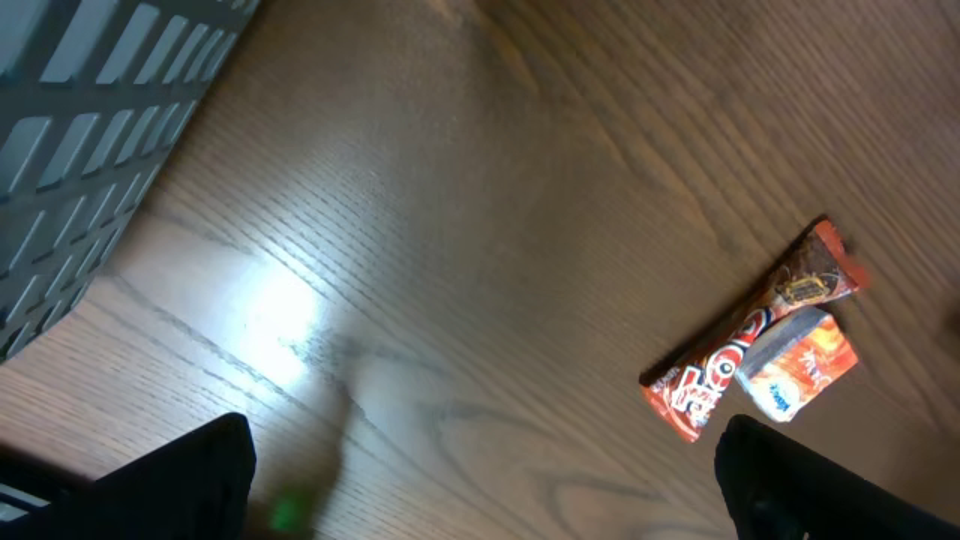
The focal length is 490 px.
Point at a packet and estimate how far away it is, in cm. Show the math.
Position in the image: (815, 276)
Endpoints: (660, 415), (843, 248)
Size in pixels = sqrt((843 - 660)^2 + (415 - 248)^2) = 248 px
Actual size ≈ 17.1 cm
Depth = focal length * actual size / size in pixels = 490 * 17.1 / 248 = 33.8 cm
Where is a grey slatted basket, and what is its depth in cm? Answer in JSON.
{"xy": [111, 62], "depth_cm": 13.5}
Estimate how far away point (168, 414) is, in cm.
32.6
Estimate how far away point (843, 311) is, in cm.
36.8
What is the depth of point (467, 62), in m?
0.283
